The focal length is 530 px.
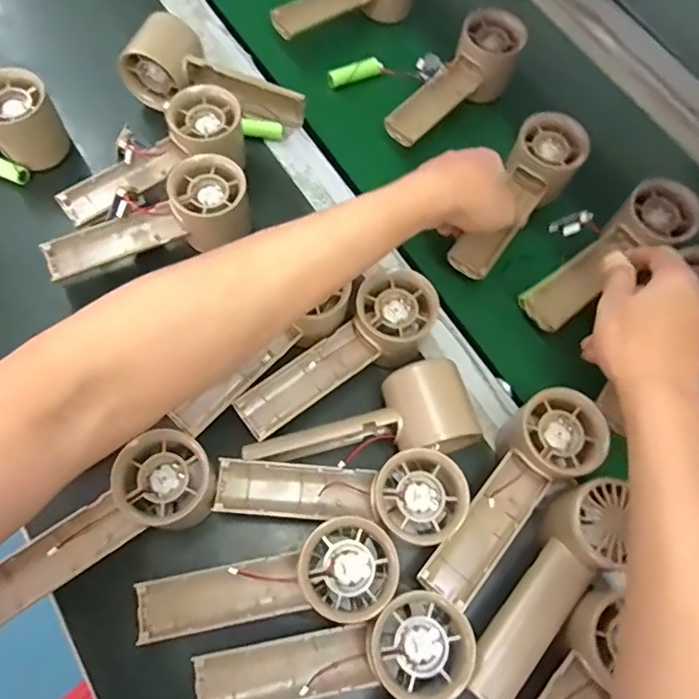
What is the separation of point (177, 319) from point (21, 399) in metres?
0.07

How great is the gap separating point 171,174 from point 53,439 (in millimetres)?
242

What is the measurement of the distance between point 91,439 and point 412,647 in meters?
0.21

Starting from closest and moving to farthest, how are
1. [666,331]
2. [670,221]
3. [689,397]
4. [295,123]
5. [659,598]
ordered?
[659,598] < [689,397] < [666,331] < [670,221] < [295,123]

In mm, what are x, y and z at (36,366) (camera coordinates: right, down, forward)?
(-136, 8, 229)

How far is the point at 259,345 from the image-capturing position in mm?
301

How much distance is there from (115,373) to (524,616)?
0.27 meters

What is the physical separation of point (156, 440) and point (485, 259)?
0.929 ft

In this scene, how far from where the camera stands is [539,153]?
0.46m

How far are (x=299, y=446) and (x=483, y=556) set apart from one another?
0.448ft

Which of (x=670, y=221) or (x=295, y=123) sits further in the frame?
(x=295, y=123)

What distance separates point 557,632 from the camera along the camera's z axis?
0.32 meters

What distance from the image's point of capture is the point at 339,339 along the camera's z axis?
385 millimetres

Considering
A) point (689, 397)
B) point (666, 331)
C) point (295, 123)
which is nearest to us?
point (689, 397)

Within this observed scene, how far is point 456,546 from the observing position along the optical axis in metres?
0.34

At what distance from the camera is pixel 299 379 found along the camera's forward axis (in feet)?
1.24

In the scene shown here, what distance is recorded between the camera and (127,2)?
2.099 feet

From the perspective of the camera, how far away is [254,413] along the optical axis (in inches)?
14.37

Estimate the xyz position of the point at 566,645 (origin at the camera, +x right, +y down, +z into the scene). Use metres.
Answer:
(0.131, 0.179, 0.319)

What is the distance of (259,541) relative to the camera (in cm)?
38.5

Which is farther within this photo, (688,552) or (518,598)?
(518,598)

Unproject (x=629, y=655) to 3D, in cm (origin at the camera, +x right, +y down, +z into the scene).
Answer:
(12.8, 14.0, 24.1)

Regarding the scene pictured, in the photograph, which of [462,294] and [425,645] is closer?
[425,645]
